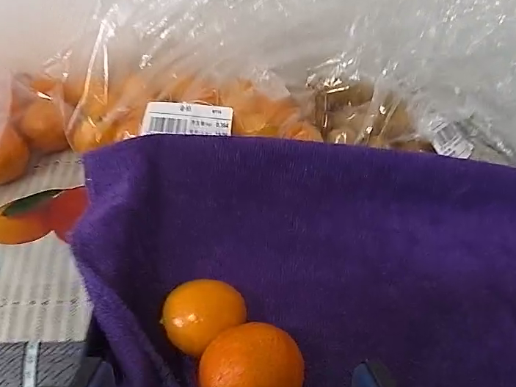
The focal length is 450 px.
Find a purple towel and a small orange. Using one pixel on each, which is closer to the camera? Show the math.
Purple towel: pixel (467, 275), depth ≈ 22.6 cm
Small orange: pixel (255, 368), depth ≈ 15.2 cm
Depths: 15.2 < 22.6
Closer to the camera: small orange
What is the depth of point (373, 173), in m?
0.246
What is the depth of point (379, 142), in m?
0.265
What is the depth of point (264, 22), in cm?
28.1
